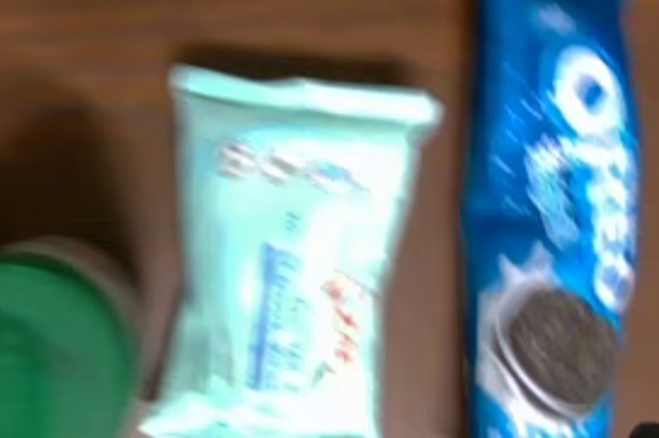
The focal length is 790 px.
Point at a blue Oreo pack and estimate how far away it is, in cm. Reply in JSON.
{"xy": [548, 214], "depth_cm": 26.6}
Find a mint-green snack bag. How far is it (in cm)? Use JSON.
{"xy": [294, 146], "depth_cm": 26.1}
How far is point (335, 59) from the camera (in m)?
0.288
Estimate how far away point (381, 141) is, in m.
0.264
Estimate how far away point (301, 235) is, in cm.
26.1
